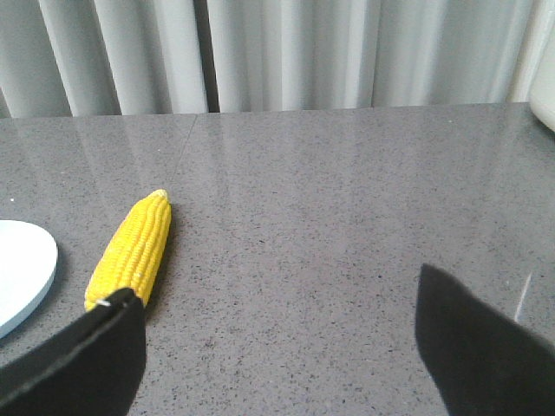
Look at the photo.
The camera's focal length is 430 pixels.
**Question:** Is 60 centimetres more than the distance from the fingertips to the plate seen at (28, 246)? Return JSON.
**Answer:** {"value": true}

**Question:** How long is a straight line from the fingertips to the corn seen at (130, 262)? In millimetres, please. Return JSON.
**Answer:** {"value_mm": 280}

